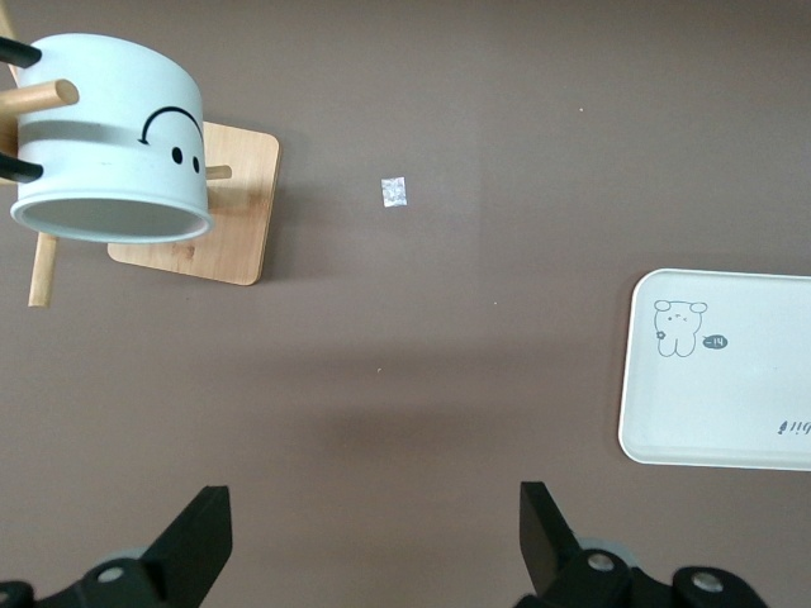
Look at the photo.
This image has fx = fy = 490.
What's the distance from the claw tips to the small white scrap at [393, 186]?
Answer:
40.5 centimeters
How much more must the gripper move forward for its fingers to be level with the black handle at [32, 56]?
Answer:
8.0 centimeters
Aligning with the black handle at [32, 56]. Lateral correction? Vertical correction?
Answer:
16.7 centimeters to the left, then 17.5 centimeters up
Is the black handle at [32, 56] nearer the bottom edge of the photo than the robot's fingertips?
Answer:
no
